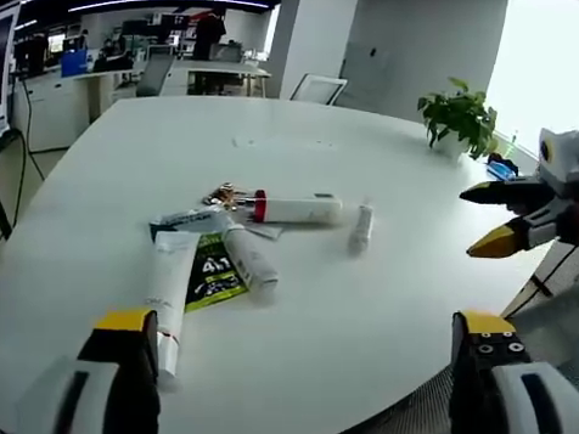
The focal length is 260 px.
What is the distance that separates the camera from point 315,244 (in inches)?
14.06

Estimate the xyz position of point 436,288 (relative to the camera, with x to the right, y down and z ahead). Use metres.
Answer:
(0.207, 0.107, 0.315)

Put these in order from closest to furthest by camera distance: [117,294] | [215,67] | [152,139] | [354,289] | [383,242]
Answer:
1. [117,294]
2. [354,289]
3. [383,242]
4. [152,139]
5. [215,67]

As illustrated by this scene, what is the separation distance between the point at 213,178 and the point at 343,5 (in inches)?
121.73

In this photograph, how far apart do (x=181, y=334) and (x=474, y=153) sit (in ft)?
3.866

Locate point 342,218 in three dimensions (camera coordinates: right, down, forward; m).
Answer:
(0.088, 0.002, 0.422)

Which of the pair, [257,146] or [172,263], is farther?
[257,146]

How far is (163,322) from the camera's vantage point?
194 millimetres

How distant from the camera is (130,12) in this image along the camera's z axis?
3.408m

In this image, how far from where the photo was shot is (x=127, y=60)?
1.711m

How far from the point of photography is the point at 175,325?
0.666ft

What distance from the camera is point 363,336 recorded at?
0.247 metres

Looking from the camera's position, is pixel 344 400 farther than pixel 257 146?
No

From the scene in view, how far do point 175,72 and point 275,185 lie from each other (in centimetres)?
210.9

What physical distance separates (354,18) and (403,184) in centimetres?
396.2

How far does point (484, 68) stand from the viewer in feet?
5.470

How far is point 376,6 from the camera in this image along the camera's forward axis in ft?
8.618

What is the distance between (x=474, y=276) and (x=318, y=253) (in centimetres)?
27.6

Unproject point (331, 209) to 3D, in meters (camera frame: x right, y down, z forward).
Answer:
(0.064, -0.011, 0.387)

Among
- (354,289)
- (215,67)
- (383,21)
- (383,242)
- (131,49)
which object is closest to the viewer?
(354,289)

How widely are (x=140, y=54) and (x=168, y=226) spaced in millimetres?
5708

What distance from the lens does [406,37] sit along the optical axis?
237.7 centimetres
